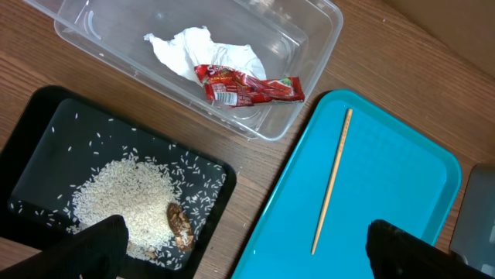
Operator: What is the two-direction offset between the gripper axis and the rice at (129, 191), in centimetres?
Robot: Aligning the claw with the rice at (129, 191) in gripper coordinates takes 16.5 centimetres to the left and 14.4 centimetres down.
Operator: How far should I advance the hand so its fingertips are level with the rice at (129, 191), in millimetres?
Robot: 209 millimetres.
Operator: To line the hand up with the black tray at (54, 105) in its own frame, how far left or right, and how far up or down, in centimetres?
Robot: To line the gripper up with the black tray at (54, 105) in its own frame, it should move 25.6 centimetres to the left and 3.2 centimetres down.
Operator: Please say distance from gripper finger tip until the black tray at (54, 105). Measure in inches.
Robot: The fingertips are 14.0 inches from the black tray at (54, 105).
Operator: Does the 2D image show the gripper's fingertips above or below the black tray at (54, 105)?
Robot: The gripper's fingertips appear below the black tray at (54, 105) in the 2D image.
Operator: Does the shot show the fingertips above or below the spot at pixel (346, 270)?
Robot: In the shot, the fingertips are above the spot at pixel (346, 270).
